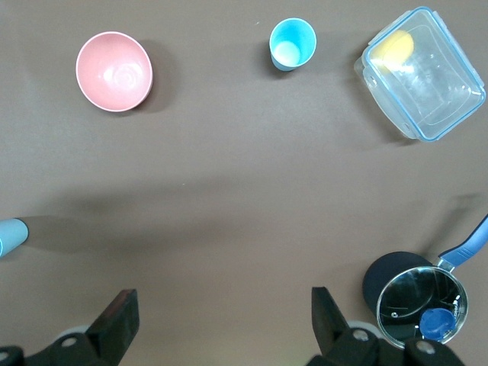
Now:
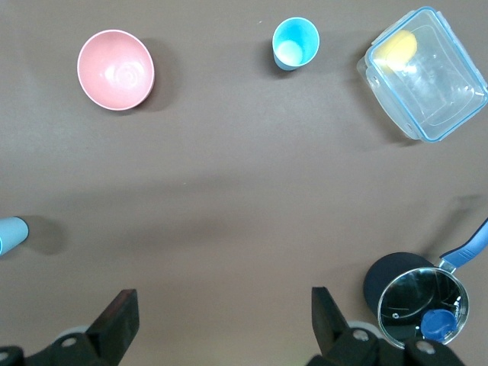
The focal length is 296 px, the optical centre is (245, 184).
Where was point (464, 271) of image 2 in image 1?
[463, 269]
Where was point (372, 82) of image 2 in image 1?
[369, 82]
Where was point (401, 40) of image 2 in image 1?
[397, 39]
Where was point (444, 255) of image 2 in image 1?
[443, 254]
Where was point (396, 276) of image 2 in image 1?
[394, 275]
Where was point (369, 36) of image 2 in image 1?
[366, 37]
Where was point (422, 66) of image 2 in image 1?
[418, 66]
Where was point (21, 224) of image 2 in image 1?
[21, 225]
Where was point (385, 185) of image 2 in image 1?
[383, 185]
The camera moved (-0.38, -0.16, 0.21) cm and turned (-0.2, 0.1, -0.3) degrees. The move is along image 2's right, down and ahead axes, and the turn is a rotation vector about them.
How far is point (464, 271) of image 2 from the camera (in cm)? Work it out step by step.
In image 1: (463, 269)
Lens distortion: small
Corrected for the turn = (463, 269) rotated by (0.2, -0.1, 0.3) degrees = (462, 269)
Shift in x = 462 - 464 = -2 px, too small to triangulate
Depth by eye ≈ 62.8 cm
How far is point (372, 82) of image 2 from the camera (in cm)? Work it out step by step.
In image 1: (369, 82)
Lens distortion: small
Corrected for the turn = (369, 82) rotated by (0.2, -0.1, 0.3) degrees = (369, 82)
Shift in x = 369 - 372 = -3 px, too small to triangulate
Depth by eye ≈ 53.2 cm
